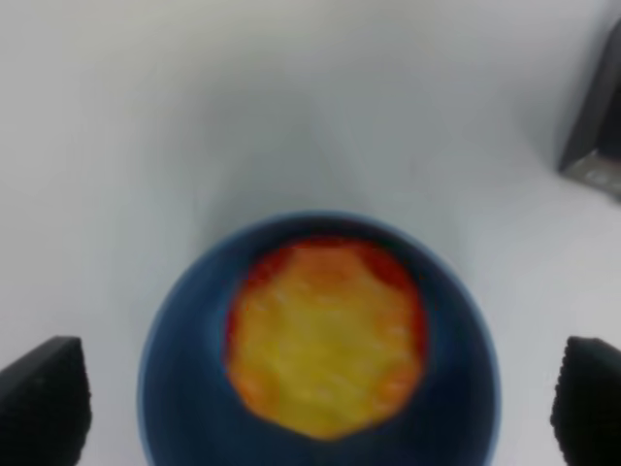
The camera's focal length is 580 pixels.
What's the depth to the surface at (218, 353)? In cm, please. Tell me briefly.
Roughly 22.4 centimeters from the viewpoint.
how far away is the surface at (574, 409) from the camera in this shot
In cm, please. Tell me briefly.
That's 11.4 centimeters.
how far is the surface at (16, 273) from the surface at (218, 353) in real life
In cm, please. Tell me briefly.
Around 9.7 centimeters.
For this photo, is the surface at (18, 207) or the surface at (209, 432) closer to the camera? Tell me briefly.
Looks like the surface at (209, 432).
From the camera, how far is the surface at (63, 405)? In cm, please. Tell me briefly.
Somewhere near 10.9 centimeters.
